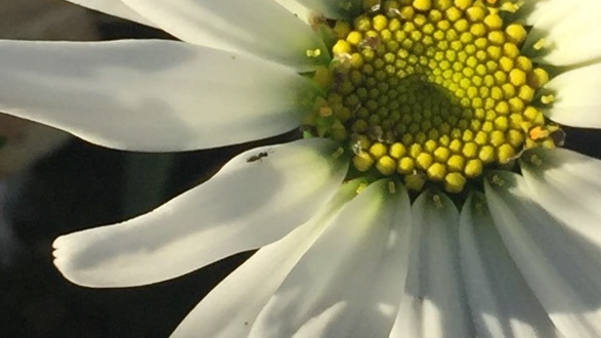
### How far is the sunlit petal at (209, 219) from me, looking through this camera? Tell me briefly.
13.3 centimetres or so.

